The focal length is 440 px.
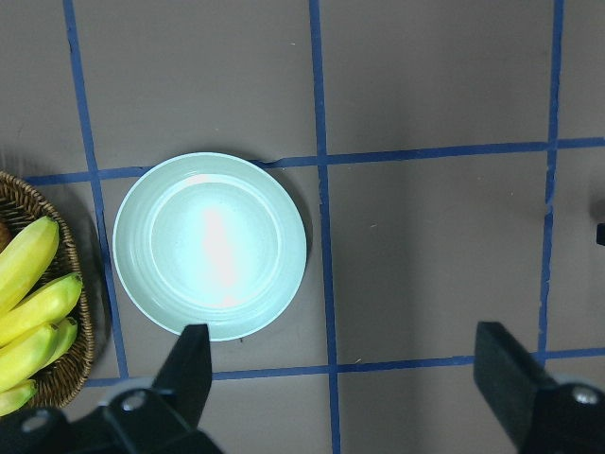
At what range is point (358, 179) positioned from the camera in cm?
46.1

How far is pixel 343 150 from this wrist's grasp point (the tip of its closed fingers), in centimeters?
31.8

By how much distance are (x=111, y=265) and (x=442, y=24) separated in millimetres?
422

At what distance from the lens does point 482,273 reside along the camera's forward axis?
48.2 cm

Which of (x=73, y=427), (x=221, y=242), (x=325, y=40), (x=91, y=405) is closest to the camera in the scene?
(x=73, y=427)

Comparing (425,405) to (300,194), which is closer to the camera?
(300,194)

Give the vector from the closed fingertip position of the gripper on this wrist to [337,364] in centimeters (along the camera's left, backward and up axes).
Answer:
(-1.9, -34.3, -12.0)

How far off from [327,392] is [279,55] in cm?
37.2

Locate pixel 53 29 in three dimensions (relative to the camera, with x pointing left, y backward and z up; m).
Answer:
(0.251, -0.429, 0.191)

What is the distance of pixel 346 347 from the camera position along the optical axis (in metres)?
0.50

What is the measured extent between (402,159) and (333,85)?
103 mm

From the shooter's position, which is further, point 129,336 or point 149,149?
point 129,336

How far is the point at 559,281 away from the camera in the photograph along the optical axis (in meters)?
0.48

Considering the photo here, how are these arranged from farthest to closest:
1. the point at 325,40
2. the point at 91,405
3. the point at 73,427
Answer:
the point at 91,405
the point at 325,40
the point at 73,427

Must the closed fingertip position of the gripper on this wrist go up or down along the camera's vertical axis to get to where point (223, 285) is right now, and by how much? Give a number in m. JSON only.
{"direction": "down", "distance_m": 0.025}

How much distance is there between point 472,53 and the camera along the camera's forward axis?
0.44 m

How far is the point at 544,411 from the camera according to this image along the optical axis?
0.335ft

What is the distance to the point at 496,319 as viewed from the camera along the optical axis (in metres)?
0.49

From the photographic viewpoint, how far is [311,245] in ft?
1.56

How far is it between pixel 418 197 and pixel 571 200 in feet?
0.54

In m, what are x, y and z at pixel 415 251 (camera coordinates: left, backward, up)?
(-0.114, -0.476, -0.028)

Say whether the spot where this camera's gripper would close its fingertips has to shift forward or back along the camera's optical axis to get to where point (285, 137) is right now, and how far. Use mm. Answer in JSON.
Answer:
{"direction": "forward", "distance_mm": 292}

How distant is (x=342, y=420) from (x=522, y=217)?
306 mm

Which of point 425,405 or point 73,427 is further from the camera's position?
point 425,405

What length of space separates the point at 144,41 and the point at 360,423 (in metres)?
0.48

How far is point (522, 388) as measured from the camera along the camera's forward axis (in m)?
0.11

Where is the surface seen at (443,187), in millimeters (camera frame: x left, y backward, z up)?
(-140, -463, 39)
